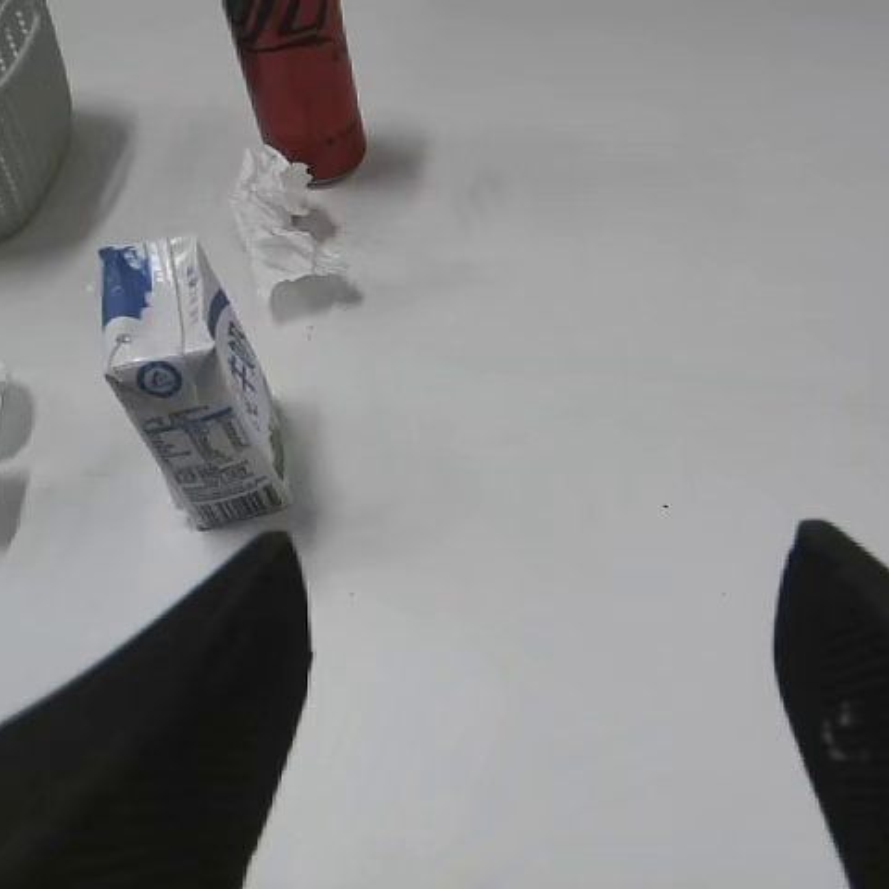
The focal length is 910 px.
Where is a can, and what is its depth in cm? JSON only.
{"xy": [291, 45], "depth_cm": 44.5}
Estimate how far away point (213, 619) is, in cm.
9.3
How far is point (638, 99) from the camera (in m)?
0.554
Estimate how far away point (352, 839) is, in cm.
30.0
